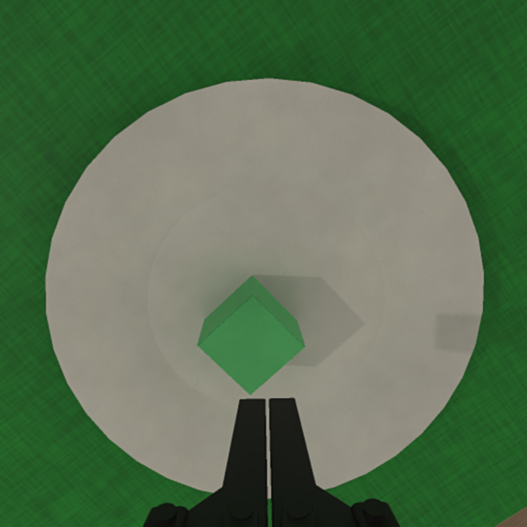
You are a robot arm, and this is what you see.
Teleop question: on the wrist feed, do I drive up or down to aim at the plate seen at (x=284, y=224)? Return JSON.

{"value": "up"}

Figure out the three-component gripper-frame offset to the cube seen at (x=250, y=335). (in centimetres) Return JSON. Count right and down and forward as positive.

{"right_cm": -0.7, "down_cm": -0.3, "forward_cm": 6.3}

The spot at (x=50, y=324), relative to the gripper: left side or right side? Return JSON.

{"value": "left"}

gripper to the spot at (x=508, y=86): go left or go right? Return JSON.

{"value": "right"}

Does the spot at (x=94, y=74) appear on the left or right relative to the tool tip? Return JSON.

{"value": "left"}

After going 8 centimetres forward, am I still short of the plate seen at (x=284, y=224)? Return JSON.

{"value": true}

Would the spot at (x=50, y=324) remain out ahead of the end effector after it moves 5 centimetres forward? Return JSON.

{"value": true}

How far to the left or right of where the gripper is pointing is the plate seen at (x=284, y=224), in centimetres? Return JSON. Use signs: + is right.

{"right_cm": 1.0}

